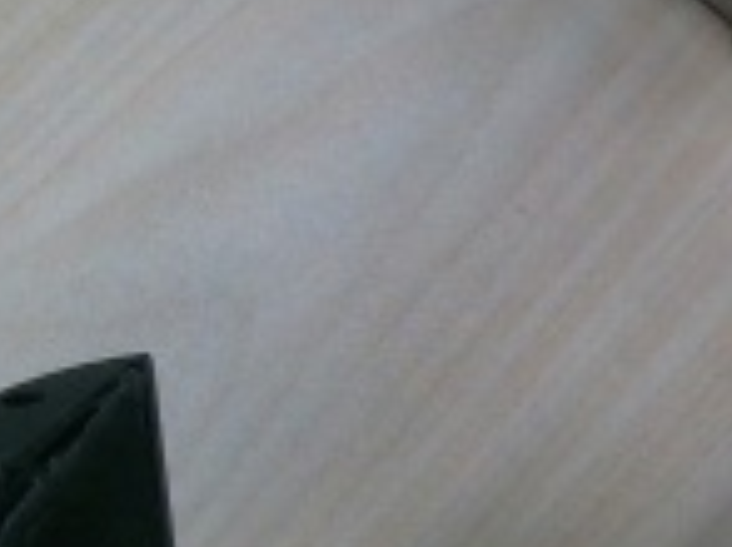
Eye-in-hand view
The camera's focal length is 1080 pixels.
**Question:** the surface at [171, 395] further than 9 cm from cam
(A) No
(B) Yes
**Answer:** (B)

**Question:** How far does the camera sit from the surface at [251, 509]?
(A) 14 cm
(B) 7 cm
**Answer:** (A)

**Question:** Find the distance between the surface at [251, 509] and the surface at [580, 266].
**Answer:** 5 cm

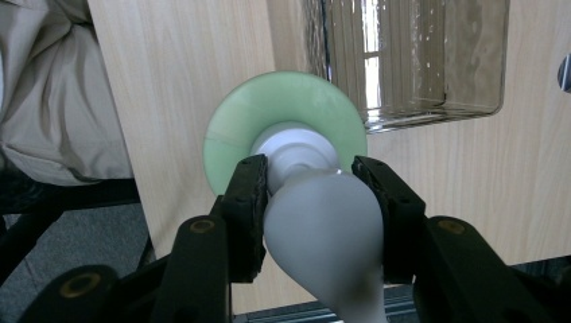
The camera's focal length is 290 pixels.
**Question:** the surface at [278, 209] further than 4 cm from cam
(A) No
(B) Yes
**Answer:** (B)

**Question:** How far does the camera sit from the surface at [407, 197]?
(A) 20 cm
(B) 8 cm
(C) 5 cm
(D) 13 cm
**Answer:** (B)

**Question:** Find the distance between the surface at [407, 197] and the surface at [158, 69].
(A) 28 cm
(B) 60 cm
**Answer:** (A)

